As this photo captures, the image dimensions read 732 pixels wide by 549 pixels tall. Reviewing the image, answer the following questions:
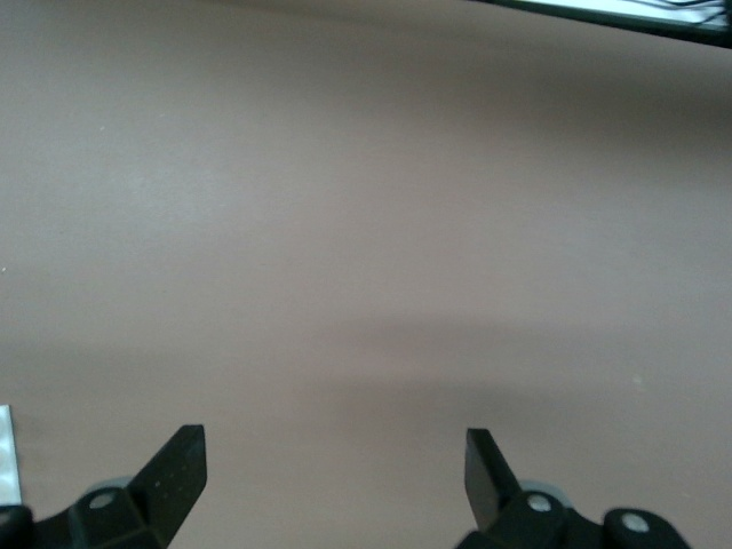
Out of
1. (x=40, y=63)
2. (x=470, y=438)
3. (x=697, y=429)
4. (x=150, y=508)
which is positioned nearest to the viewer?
(x=150, y=508)

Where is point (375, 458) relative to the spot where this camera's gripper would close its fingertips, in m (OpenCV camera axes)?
(0.018, 0.122, 0.277)

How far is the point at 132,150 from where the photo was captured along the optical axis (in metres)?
0.41

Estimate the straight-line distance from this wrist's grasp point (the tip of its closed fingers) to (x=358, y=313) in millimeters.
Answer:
271

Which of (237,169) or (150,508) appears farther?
(237,169)

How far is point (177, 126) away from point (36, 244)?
17.3 centimetres

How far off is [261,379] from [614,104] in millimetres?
446

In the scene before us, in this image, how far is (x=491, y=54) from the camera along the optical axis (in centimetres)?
43.2

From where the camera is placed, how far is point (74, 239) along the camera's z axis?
1.357ft

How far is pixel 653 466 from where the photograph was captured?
18.10 inches

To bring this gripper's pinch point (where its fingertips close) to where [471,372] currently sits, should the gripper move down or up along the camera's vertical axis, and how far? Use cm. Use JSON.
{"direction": "down", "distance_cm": 3.6}

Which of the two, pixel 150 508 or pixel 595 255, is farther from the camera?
pixel 595 255

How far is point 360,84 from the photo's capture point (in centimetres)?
42.5

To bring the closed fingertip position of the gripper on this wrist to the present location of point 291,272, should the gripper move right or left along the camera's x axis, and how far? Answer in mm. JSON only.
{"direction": "left", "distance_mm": 64}

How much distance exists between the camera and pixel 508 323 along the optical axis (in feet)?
1.46

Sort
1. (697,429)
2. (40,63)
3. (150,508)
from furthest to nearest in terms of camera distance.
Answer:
(697,429)
(40,63)
(150,508)

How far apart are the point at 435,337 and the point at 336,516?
204mm

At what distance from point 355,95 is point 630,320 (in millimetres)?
359

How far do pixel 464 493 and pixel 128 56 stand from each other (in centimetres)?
53.7

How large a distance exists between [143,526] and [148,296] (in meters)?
0.37

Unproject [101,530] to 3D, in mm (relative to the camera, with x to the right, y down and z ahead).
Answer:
(-58, 55, 94)

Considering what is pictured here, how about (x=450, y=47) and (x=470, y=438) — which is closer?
(x=470, y=438)

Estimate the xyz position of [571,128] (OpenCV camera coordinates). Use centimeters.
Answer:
(20.3, -14.8, 44.0)

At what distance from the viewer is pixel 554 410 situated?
450 millimetres

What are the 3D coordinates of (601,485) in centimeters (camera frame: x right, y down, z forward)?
(24.2, 21.8, 45.6)

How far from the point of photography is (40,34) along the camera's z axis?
405mm

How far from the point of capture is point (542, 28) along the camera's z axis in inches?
17.11
